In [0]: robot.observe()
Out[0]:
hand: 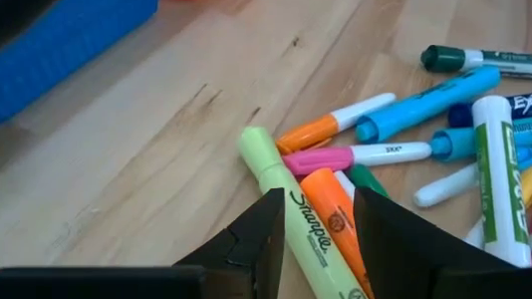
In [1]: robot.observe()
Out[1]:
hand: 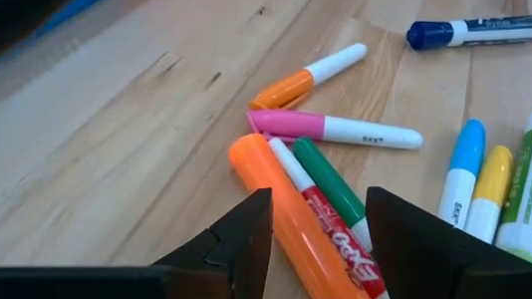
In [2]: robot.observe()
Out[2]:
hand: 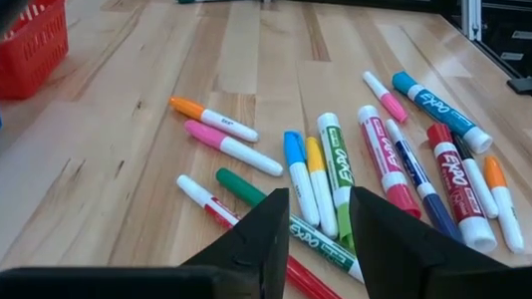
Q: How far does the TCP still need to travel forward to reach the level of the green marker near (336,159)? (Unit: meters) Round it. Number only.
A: 0.12
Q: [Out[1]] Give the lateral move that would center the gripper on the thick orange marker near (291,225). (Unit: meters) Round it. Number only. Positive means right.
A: -0.01
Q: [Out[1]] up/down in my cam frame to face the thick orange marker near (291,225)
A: down
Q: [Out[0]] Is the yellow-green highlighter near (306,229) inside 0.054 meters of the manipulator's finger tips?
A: Yes.
